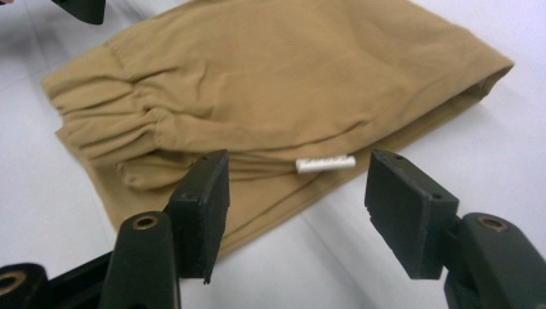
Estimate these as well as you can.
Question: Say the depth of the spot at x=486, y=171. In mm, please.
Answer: Roughly 141 millimeters

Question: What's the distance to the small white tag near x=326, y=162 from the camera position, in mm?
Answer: Roughly 145 millimeters

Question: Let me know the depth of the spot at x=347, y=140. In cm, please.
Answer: Roughly 14.6 centimeters

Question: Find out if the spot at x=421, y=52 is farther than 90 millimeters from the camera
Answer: Yes

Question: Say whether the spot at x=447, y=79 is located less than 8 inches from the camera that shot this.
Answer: Yes

